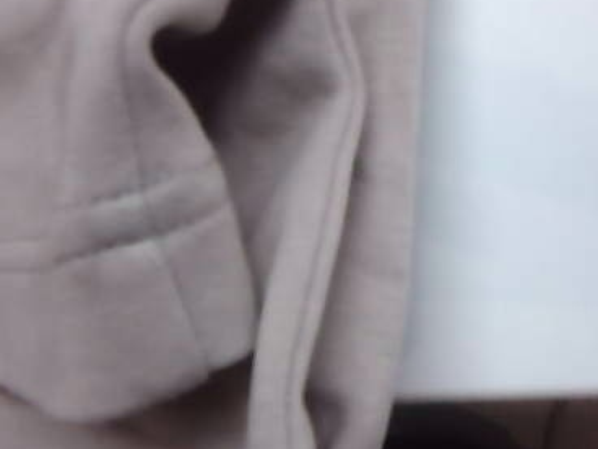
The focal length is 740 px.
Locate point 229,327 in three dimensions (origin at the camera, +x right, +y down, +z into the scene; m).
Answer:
(-0.011, 0.017, 0.124)

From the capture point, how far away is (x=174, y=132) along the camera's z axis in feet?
0.405

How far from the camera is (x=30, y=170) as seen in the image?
0.152 meters

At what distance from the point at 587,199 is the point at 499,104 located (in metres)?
0.022

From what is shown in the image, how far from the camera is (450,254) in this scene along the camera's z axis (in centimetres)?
13.0

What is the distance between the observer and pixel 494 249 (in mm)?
127

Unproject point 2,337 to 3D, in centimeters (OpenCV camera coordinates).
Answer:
(-5.6, 2.1, 14.5)

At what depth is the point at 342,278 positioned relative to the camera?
0.389ft

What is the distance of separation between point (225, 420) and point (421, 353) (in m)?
0.036

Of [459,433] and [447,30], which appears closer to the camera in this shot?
[447,30]

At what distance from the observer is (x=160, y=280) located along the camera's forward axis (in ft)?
0.408

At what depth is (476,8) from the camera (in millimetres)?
128

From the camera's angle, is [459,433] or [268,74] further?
[459,433]

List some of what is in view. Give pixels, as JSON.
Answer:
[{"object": "shirt", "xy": [77, 233]}]

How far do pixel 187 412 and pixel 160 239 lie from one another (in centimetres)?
3.1

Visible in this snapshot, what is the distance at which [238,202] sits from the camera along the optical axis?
130 mm

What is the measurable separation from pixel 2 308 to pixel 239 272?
5.1 cm
